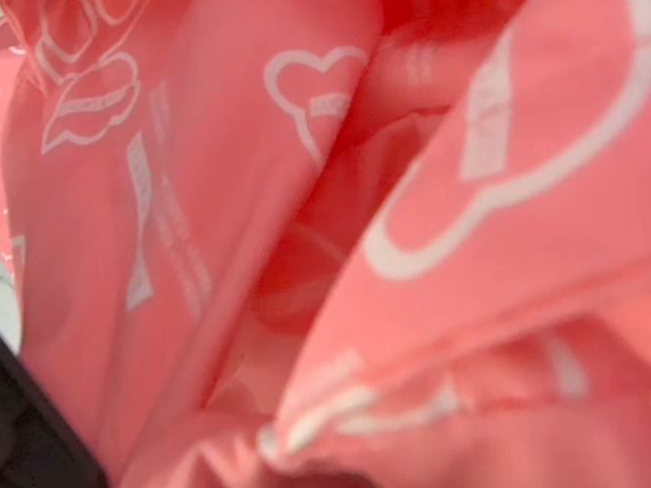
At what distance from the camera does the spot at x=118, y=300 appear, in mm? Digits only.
123
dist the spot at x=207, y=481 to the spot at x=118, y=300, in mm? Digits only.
54
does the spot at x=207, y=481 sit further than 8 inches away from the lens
no
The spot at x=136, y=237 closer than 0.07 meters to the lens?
no
